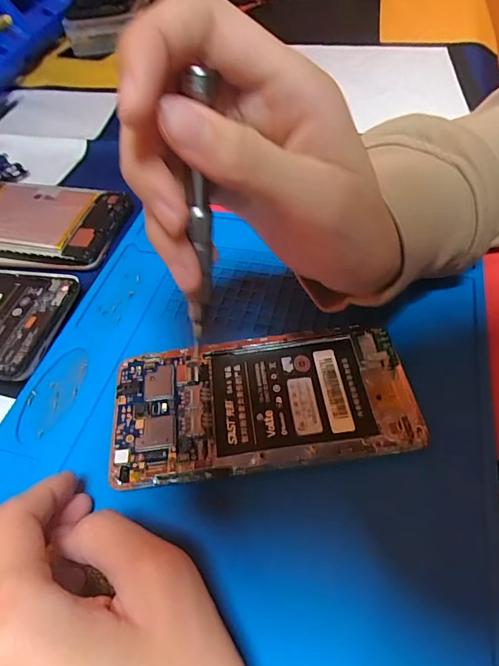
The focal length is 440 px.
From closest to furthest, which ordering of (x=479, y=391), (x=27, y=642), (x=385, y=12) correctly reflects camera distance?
(x=27, y=642)
(x=479, y=391)
(x=385, y=12)

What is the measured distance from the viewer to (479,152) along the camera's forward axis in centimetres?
20.9

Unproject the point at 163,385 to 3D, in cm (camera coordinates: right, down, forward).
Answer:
(-4.2, 2.6, 21.6)

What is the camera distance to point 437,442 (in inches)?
7.66

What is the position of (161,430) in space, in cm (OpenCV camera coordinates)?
(-4.0, 4.5, 20.1)

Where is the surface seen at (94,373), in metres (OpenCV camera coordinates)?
(-0.084, 0.022, 0.235)

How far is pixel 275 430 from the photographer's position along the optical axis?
7.90 inches

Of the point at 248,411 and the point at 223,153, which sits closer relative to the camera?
the point at 223,153

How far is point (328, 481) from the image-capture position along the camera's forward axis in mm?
191

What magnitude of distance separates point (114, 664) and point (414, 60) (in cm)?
54.7

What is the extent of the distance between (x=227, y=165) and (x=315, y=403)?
0.392 ft

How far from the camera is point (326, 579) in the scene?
17.3cm

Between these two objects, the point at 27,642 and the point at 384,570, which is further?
the point at 384,570

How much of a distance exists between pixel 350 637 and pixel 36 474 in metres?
0.15

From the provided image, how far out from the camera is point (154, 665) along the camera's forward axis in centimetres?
11.1

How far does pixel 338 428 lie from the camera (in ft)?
0.65

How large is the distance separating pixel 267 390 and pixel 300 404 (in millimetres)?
18

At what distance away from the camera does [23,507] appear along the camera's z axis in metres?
0.14

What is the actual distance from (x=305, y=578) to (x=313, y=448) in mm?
51

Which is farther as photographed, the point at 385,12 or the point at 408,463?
the point at 385,12

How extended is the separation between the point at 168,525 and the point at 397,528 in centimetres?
9.6

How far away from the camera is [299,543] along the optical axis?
0.18 metres

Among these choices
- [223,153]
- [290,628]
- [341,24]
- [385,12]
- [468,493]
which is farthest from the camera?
[341,24]
